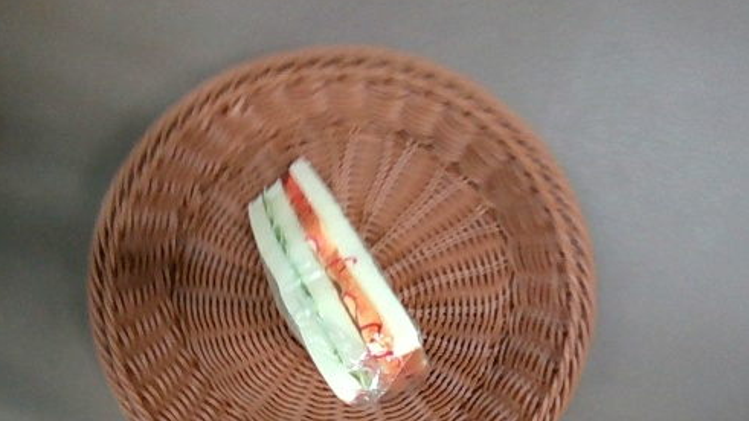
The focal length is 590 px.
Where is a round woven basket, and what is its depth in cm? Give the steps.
Location: (461, 203)
Endpoints: (123, 405), (558, 172)
Size in the image = sqrt((558 - 123)^2 + (405 - 172)^2) = 493 px
Real size: about 29.5 cm
Distance from the camera = focal length * real size / size in the image = 590 * 29.5 / 493 = 35.3 cm
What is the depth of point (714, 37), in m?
0.342
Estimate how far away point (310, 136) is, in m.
0.367
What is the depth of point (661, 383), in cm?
39.7
